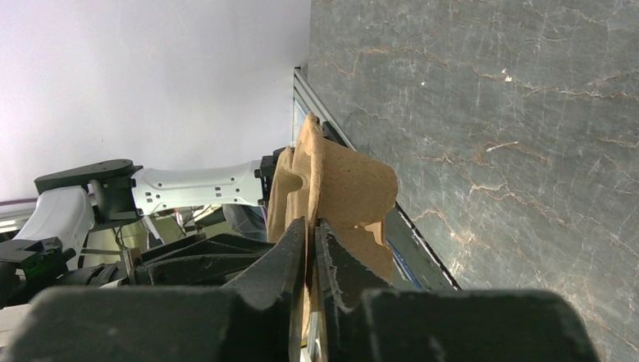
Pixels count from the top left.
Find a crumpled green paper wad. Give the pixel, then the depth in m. not found
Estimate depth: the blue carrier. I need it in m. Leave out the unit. no blue carrier in view
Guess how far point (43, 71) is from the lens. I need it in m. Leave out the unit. 0.641
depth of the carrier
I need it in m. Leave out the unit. 0.160
